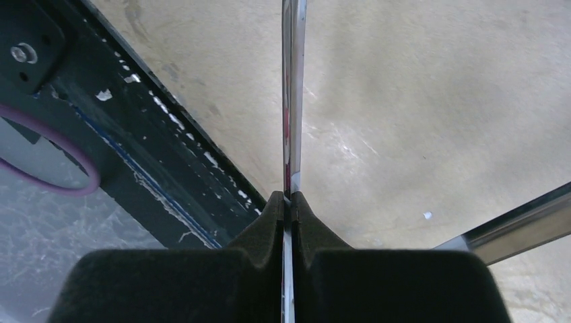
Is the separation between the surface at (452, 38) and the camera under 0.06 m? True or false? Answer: False
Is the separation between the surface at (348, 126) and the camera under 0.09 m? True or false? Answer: False
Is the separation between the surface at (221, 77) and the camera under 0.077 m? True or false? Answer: False
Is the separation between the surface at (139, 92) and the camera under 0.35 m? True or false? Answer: True
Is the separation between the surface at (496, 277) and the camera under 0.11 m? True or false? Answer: False
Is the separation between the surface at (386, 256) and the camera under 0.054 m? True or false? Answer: True
